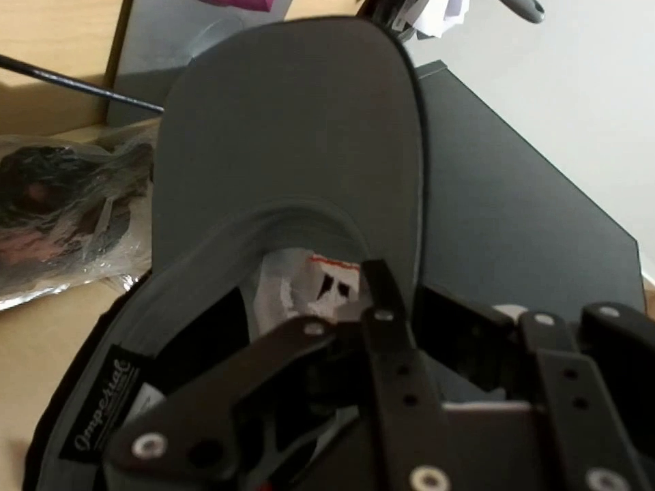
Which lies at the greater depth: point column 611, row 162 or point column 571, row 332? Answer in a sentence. Point column 611, row 162 is the more distant one.
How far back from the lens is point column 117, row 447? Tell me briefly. About 8.3 centimetres.
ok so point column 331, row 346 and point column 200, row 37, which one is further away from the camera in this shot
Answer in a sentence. Point column 200, row 37 is farther.
